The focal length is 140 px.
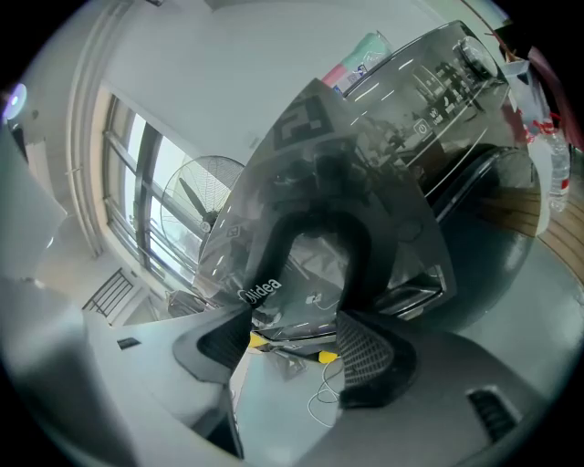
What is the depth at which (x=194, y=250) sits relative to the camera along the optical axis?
1844mm

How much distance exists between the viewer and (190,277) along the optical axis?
2.256 metres

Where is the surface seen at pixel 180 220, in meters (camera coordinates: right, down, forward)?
(-1.522, -0.227, 1.575)

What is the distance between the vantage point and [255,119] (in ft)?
2.282

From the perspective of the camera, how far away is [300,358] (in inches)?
26.19

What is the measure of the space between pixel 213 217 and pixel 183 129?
0.809 meters

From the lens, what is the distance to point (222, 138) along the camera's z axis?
2.528ft

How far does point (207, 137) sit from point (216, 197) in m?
0.509

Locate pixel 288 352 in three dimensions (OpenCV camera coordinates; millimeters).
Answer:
(-16, 635, 625)

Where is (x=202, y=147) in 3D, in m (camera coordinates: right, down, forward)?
(-0.662, -0.662, 0.806)

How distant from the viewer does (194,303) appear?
2.317 m

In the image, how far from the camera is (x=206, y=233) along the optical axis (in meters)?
0.767

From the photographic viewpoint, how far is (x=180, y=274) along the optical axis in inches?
90.00

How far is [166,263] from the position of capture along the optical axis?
2.201 meters
